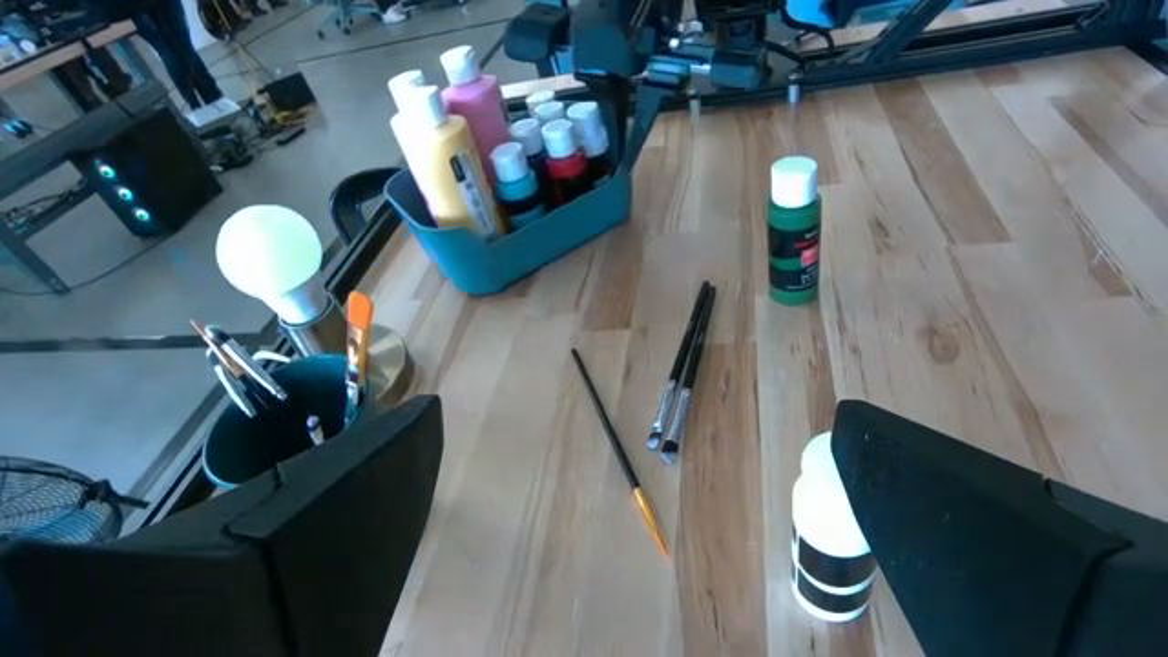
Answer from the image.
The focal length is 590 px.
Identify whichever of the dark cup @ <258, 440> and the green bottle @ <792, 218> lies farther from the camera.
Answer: green bottle
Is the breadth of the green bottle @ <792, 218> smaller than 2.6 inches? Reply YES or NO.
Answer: YES
